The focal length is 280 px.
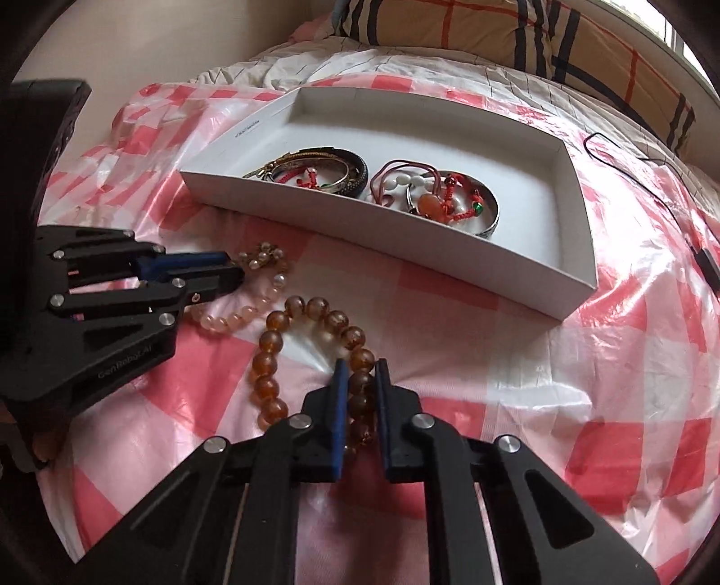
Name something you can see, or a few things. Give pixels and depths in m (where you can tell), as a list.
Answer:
- amber bead bracelet (311, 355)
- white tray (580, 216): 0.134 m

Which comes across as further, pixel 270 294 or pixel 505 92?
pixel 505 92

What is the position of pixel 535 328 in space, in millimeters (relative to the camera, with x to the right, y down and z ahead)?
(94, 14, 128)

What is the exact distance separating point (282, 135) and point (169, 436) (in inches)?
10.97

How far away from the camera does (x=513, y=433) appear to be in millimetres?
98

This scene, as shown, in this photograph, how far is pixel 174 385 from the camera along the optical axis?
0.108 m

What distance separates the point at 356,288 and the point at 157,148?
0.356m

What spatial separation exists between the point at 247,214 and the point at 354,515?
0.191m

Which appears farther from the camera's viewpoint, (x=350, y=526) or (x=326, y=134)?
(x=326, y=134)

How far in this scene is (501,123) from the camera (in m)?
0.197

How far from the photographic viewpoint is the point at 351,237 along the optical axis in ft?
0.510

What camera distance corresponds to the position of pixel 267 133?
0.790ft

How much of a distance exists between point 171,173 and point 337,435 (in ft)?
0.836

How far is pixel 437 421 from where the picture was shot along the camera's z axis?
7.6 centimetres

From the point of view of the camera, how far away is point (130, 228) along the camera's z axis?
0.170 m

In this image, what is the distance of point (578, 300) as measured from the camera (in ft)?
0.366

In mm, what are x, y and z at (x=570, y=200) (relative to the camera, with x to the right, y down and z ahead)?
(157, -76, 154)

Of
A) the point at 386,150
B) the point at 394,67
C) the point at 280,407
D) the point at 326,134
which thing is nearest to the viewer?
the point at 280,407
